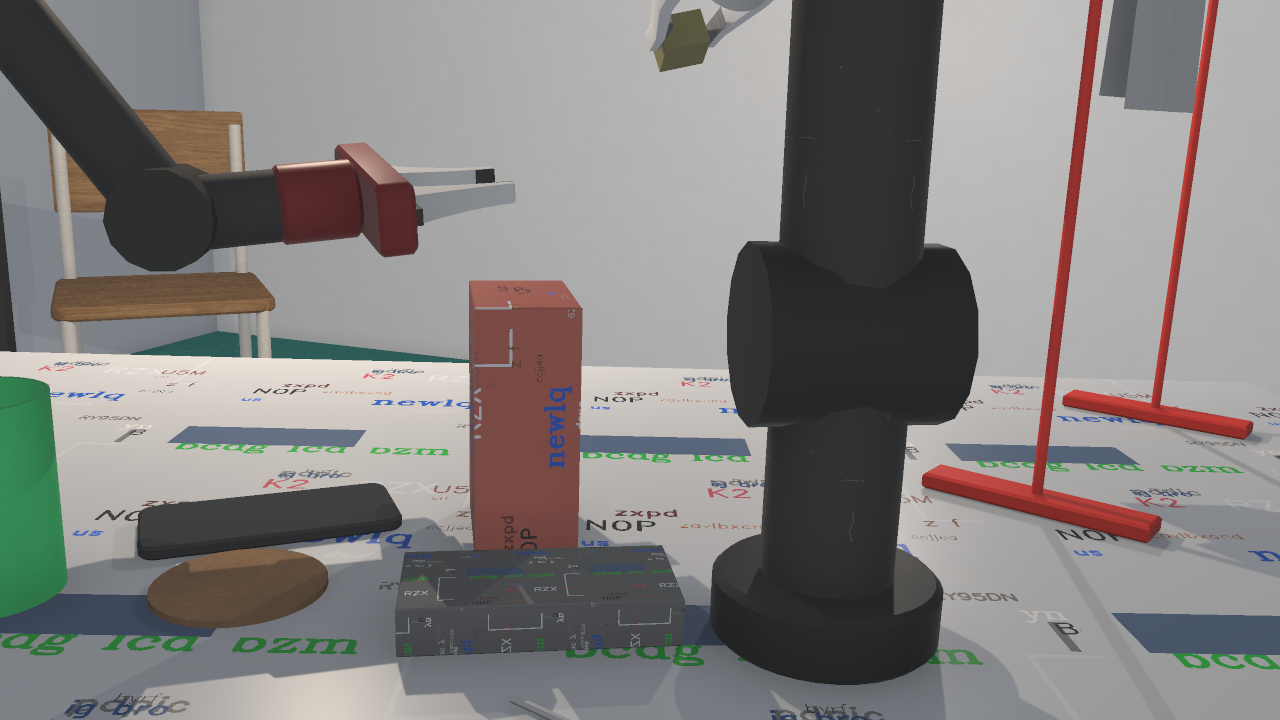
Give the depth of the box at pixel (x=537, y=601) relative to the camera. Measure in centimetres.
Approximately 54.9 centimeters
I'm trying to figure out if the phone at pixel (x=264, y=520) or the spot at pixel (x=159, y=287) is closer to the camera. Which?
The phone at pixel (x=264, y=520)
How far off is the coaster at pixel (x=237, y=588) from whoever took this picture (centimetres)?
Approximately 60.3 centimeters
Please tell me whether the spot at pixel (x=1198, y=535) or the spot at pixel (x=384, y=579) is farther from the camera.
The spot at pixel (x=1198, y=535)
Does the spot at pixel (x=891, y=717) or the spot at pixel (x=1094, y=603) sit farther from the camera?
The spot at pixel (x=1094, y=603)
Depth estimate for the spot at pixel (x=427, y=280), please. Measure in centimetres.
Approximately 384.5 centimeters
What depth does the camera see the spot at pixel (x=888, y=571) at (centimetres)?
Approximately 55.4 centimeters
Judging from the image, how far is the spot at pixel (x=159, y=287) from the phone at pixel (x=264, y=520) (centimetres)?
Approximately 198.9 centimeters
